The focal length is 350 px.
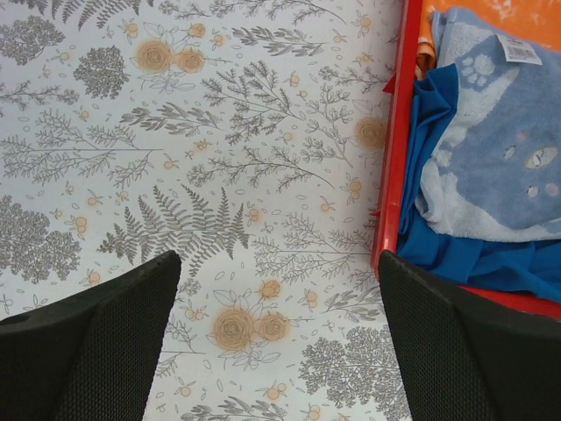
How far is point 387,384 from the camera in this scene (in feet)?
1.19

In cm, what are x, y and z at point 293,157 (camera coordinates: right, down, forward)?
(1.4, -6.3, 38.5)

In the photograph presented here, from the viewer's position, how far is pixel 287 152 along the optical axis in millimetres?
385

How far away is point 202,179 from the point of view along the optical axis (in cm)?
37.5

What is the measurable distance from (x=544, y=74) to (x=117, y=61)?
43.3 centimetres

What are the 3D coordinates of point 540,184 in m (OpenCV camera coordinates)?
(0.271, -0.031, 0.356)

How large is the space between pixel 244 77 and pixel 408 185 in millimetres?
219

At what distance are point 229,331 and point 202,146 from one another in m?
0.20

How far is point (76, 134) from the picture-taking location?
14.57 inches

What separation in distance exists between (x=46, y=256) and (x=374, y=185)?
358 mm

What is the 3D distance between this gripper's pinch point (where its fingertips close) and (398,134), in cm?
21.9

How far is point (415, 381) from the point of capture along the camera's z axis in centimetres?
10.7

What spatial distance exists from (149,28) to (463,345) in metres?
0.44

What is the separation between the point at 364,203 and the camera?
38.5 centimetres

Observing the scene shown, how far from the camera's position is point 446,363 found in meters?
0.09

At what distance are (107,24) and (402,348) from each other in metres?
0.45

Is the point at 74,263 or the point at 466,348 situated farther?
the point at 74,263

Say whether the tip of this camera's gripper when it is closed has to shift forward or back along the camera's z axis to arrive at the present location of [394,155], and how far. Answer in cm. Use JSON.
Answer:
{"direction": "forward", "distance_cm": 16.4}

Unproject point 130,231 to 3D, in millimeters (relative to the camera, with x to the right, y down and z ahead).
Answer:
(-159, 18, 362)

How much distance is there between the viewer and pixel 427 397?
98 millimetres

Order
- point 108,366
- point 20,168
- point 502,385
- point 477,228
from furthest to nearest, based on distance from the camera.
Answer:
point 20,168, point 477,228, point 108,366, point 502,385

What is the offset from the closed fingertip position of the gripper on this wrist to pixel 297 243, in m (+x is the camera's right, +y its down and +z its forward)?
(0.020, 0.012, 0.225)

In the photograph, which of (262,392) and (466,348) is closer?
(466,348)

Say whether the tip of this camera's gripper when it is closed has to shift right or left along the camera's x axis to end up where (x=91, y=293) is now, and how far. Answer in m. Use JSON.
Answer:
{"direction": "left", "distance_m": 0.052}

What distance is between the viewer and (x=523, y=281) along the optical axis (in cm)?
29.4

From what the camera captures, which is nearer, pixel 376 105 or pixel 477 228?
pixel 477 228

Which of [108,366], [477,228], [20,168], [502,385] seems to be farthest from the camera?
[20,168]
